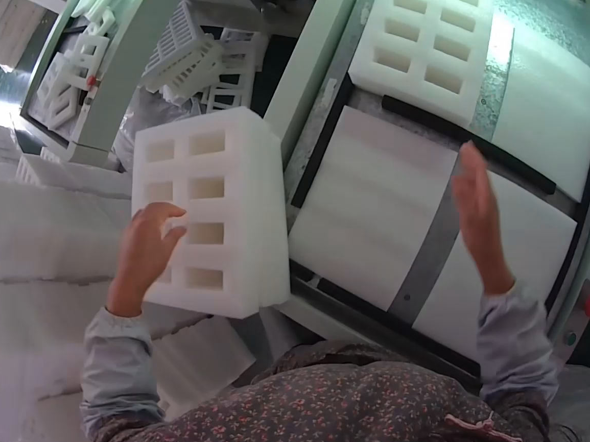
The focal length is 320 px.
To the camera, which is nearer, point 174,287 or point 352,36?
point 174,287

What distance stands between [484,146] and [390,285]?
0.31 m

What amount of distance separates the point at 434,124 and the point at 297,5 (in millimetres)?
1115

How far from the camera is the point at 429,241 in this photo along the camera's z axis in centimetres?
52.5

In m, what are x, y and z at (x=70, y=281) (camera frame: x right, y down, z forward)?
(-0.845, 0.241, 0.963)

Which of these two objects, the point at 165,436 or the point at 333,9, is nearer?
the point at 165,436

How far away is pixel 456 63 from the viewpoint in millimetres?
448

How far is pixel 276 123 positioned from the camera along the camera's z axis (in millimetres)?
609

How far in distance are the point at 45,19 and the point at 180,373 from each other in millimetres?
5010

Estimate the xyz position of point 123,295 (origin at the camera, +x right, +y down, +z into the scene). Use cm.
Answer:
(-20.3, 9.2, 33.0)

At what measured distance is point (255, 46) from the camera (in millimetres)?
1437

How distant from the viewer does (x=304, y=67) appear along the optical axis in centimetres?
59.0

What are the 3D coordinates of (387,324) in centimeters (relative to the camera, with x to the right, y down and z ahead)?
(17.9, 19.1, 55.0)

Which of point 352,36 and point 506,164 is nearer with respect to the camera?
point 506,164

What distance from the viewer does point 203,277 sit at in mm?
445

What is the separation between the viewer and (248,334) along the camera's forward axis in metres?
1.49

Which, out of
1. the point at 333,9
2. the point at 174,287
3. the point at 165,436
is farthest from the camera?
the point at 333,9

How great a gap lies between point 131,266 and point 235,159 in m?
0.21

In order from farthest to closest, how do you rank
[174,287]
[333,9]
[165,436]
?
[333,9] > [174,287] > [165,436]

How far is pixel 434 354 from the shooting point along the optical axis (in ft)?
1.75

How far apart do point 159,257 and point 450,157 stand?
0.51 m

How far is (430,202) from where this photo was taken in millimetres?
521

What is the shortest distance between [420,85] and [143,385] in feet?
2.05
